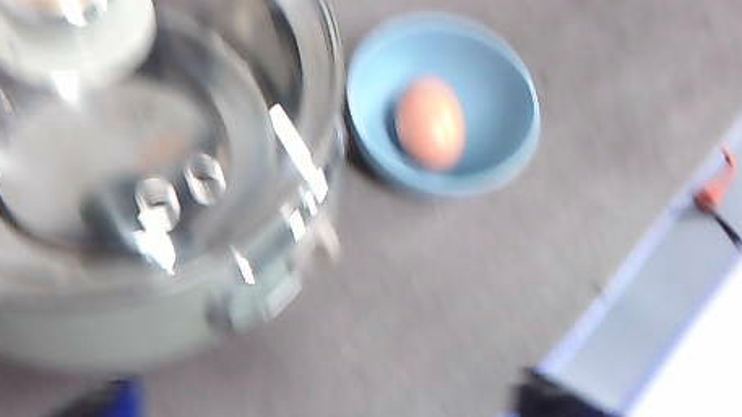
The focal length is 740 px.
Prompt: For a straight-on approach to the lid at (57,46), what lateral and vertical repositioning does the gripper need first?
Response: left 4.3 inches and up 1.7 inches

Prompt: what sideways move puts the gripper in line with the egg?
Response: right 2.6 inches

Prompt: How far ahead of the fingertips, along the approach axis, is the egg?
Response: about 13.8 inches

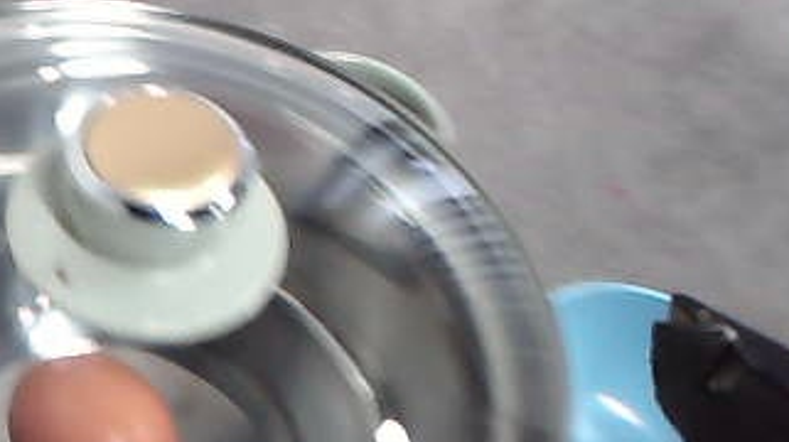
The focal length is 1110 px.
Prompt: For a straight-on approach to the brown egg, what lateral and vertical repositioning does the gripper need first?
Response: left 2.3 inches and down 5.6 inches

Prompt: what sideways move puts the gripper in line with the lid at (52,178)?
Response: left 2.4 inches

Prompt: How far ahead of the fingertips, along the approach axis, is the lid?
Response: about 6.2 inches

